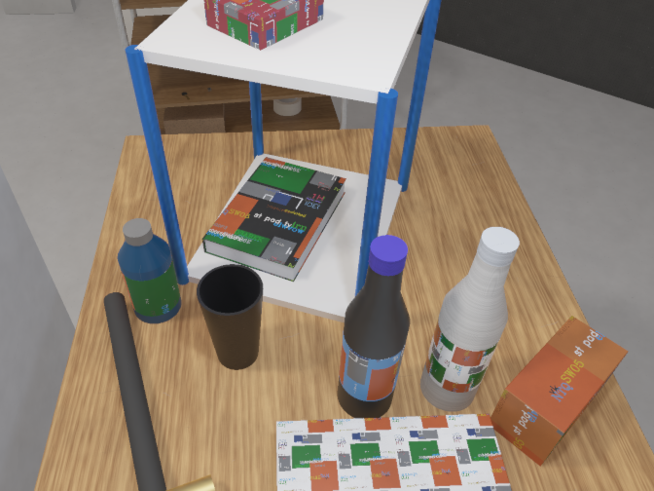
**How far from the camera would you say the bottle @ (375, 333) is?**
51.0 cm

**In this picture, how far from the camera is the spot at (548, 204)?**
213.2 cm

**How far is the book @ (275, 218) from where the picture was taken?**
76.9 cm

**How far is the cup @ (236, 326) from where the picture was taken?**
57.9 cm

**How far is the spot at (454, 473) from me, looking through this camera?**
54.1 cm

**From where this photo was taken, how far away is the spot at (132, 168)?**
89.4 cm

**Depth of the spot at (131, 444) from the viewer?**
56.1 cm

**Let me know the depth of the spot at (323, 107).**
220.5 cm

